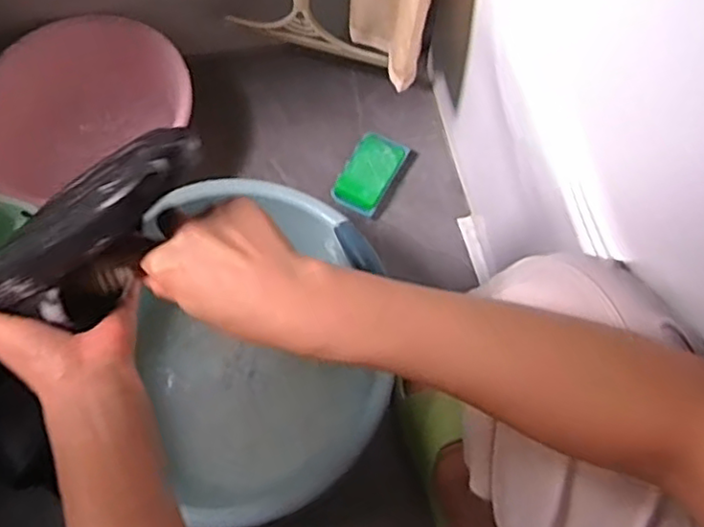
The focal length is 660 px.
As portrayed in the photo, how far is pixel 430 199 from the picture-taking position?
977mm

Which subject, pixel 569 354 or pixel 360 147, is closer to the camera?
pixel 569 354

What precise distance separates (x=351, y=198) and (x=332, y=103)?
0.169 meters

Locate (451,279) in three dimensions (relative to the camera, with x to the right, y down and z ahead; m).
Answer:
(0.137, 0.018, 0.933)

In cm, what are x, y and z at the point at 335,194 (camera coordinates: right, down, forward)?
(-2.4, -10.3, 95.1)

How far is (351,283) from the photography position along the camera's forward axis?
0.382 meters

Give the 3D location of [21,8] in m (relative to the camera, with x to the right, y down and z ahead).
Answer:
(-0.480, -0.371, 0.907)

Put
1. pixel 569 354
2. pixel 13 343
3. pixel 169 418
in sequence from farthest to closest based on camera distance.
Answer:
pixel 169 418 → pixel 13 343 → pixel 569 354

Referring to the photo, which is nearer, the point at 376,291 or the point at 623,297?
the point at 376,291

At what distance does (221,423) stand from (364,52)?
0.526 m

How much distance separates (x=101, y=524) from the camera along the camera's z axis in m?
0.386

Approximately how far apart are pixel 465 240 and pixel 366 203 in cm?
14.8

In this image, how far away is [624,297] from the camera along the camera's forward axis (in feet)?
1.374

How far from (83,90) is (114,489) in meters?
0.755

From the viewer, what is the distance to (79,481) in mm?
395

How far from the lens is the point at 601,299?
415 millimetres

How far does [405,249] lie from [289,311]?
0.584 m

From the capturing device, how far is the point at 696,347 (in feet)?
1.447

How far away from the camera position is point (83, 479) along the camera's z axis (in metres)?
0.394

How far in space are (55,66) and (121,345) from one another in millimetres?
698

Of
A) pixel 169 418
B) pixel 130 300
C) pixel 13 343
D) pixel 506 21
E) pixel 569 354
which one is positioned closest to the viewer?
pixel 569 354

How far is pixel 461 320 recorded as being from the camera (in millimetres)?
370
